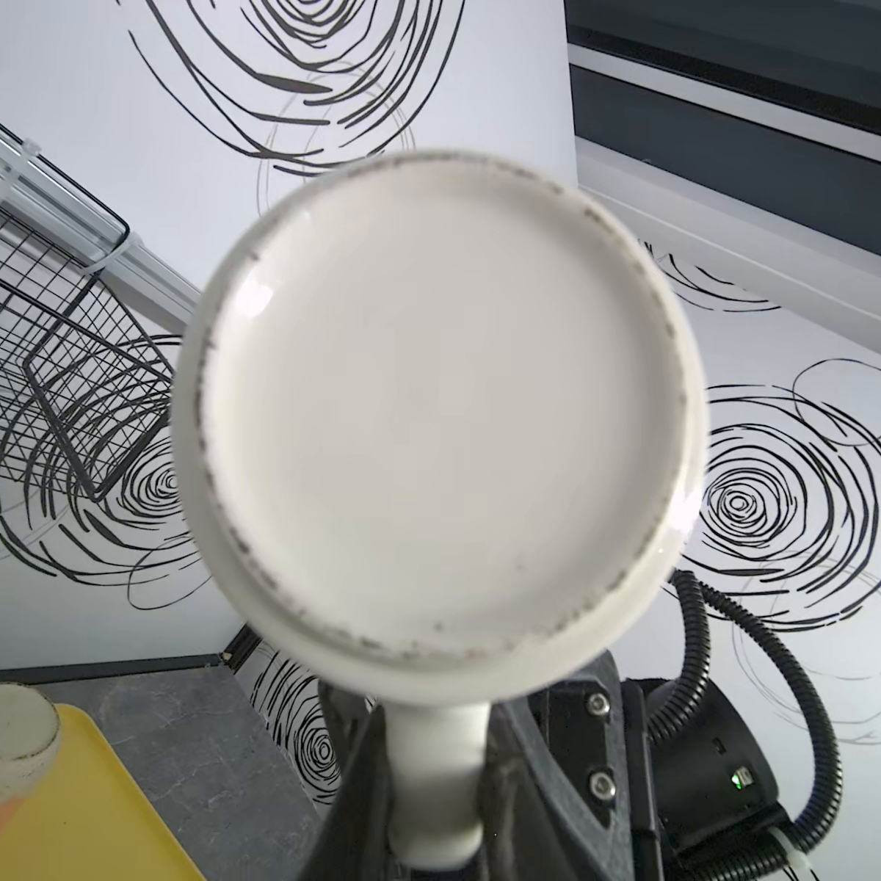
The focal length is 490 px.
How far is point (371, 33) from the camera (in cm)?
44.4
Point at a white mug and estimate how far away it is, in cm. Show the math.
Pixel: (437, 396)
Endpoints: (287, 198), (590, 659)
Apparent size = sqrt((590 - 287)^2 + (659 - 198)^2) = 552 px
Real size: about 6.4 cm
Depth = focal length * real size / apparent size = 490 * 6.4 / 552 = 5.7 cm
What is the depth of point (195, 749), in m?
0.611
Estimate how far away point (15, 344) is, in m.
0.383
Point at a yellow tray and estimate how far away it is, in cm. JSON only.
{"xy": [85, 830], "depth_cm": 44.7}
